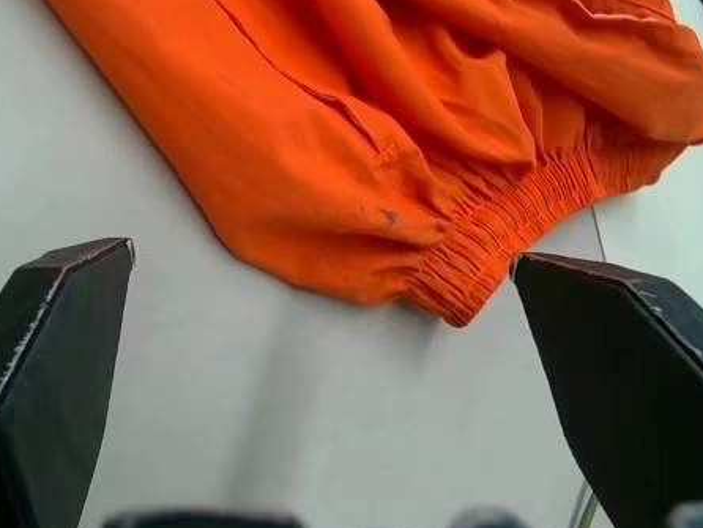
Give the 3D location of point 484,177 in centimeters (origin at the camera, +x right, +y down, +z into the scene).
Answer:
(4.9, -3.3, 23.8)

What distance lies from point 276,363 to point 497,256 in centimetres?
9.0

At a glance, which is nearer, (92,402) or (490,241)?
(92,402)

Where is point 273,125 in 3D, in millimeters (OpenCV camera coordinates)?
(-22, -39, 172)

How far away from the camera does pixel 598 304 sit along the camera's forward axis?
82 millimetres

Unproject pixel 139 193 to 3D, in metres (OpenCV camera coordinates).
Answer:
(-0.056, -0.019, 0.162)

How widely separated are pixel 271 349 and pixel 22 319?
120mm

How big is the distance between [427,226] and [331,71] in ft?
0.201

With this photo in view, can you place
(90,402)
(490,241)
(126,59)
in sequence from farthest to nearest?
1. (490,241)
2. (126,59)
3. (90,402)

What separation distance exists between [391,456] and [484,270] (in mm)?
69

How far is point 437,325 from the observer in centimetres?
23.0

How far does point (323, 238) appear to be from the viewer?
187 millimetres

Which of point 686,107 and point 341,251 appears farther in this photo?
point 686,107

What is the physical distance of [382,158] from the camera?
0.194 meters

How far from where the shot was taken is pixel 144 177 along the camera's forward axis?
16.4 centimetres

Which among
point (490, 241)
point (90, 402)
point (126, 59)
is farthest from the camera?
point (490, 241)

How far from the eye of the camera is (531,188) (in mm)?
252

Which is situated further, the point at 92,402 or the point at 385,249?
the point at 385,249

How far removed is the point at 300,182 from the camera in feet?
0.569

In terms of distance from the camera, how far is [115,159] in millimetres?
160

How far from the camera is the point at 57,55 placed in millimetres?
155

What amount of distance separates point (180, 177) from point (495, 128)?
0.400 ft

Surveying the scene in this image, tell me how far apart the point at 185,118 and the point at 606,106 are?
0.614 feet
